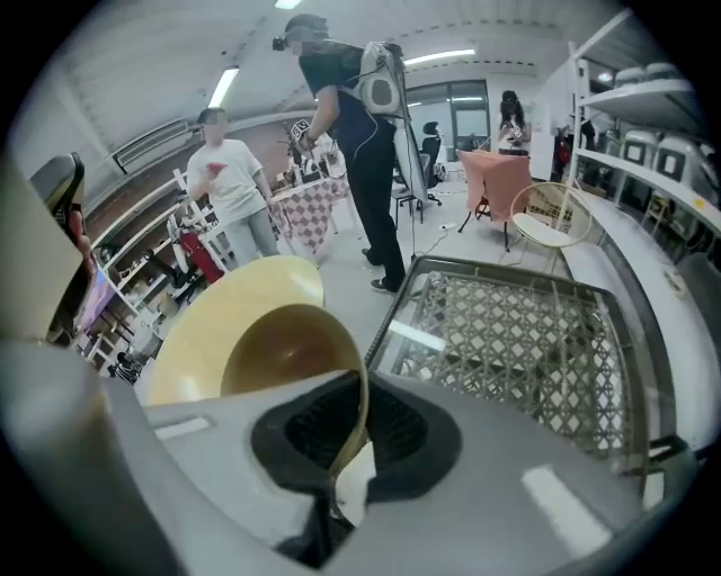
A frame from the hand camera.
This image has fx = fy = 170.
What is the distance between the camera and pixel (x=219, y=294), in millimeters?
464 millimeters

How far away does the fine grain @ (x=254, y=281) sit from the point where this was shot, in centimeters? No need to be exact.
46 centimeters

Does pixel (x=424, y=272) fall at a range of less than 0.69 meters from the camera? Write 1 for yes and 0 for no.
1

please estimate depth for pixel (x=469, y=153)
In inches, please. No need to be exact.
41 inches

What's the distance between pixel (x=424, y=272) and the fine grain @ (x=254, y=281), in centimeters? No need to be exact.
49 centimeters

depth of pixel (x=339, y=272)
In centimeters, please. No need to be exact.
165 centimeters

